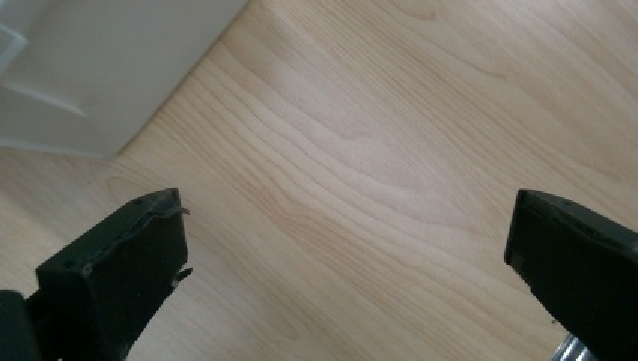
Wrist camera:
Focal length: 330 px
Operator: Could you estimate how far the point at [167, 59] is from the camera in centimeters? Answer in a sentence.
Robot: It's roughly 17.9 cm from the lens.
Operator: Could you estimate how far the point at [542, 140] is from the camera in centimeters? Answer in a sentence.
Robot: It's roughly 22.9 cm from the lens.
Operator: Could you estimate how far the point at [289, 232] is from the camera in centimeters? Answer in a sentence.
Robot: It's roughly 21.0 cm from the lens.
